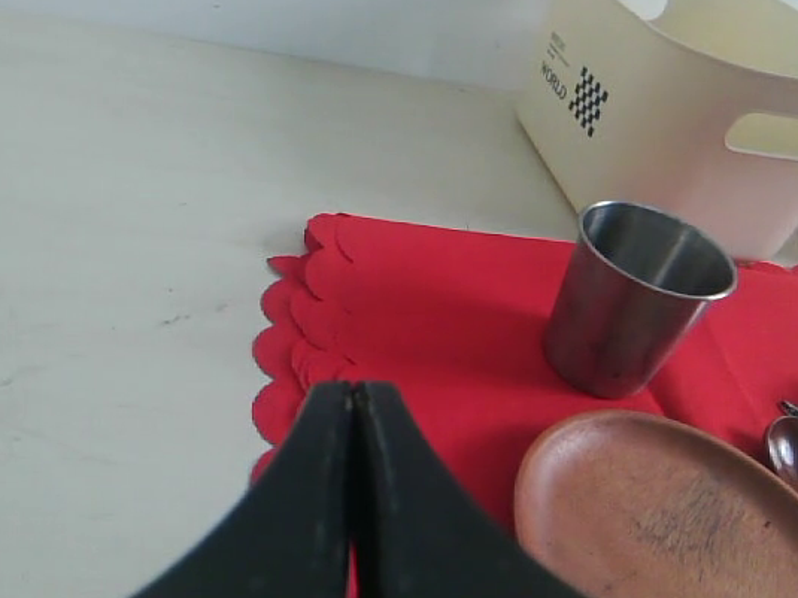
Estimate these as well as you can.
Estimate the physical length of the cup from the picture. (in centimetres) 9.6 cm
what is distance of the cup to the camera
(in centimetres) 32.9 cm
